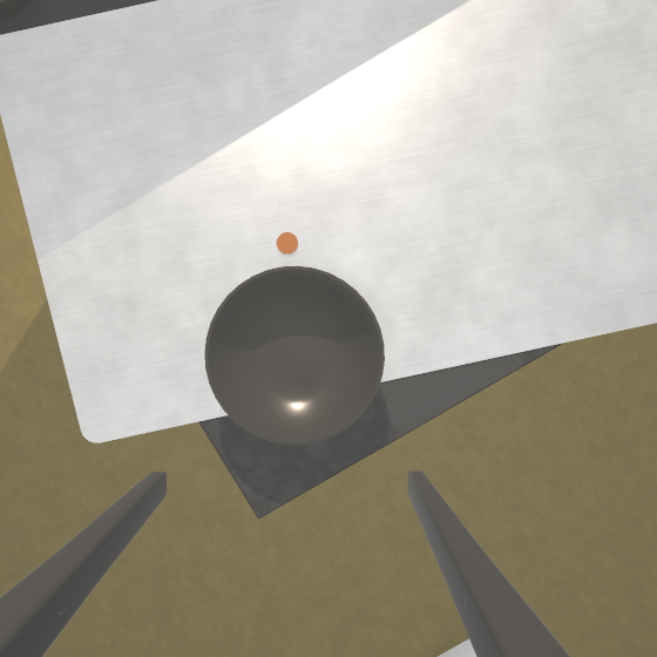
> The bowl at column 295, row 356 — depth?
That's 0.44m.
> Give the depth of the coin at column 286, row 243 relative to the camera.
That's 0.44m.
> Is point column 33, row 478 at less than 3m from the camera? Yes or no?
yes
> Check if point column 228, row 422 is closer to camera than point column 180, row 509. Yes or no?
yes
> Is it the case that point column 155, row 122 lies farther from the camera than point column 338, row 503? Yes or no?
no
> Can you tell how far point column 142, row 583 is from the camera?
Around 1.41m.
> Kindly provide the distance between the coin at column 286, row 243 and the bowl at column 295, row 356.
My estimate is 0.11m.
> how far is it point column 442, row 424 to point column 142, row 583
It comes to 1.10m.
